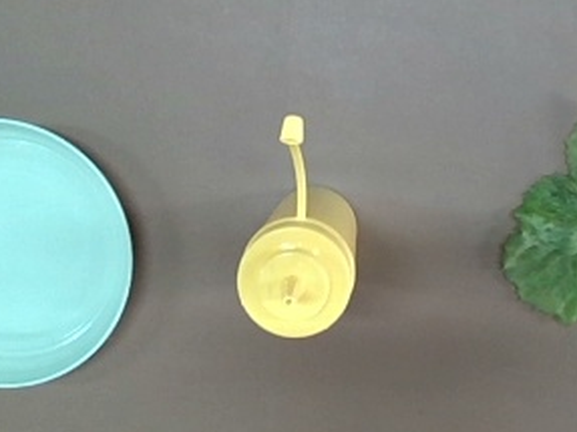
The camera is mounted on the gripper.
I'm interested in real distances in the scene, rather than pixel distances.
1. Straight-line distance, pixel (545, 197) to pixel (563, 75)?
3.5 inches
2. Find the real distance, not the image one, between pixel (431, 185) and pixel (509, 400).
6.9 inches
3. i need the depth for pixel (147, 109)
22.8 inches
4. Could you estimate how far pixel (509, 400) is from the camera?
22.8 inches
5. What depth would a depth sensor at the camera report for pixel (276, 57)?
22.1 inches
6. Could you estimate how far pixel (431, 185) is from the camera?
22.1 inches
7. Need depth of pixel (545, 197) from the camera.
21.6 inches
